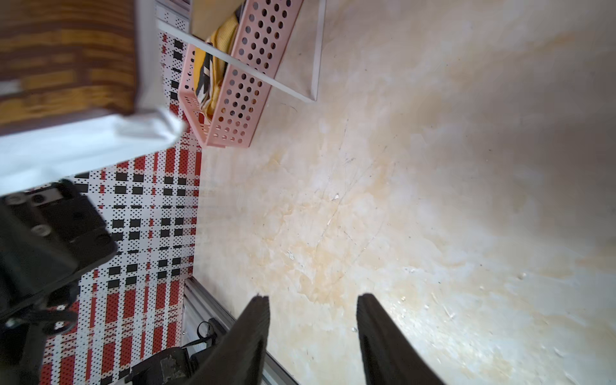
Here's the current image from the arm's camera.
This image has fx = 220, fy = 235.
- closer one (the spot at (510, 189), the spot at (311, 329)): the spot at (510, 189)
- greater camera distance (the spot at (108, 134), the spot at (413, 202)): the spot at (413, 202)
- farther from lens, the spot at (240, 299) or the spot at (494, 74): the spot at (240, 299)
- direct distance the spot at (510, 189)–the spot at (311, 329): 26.3 cm
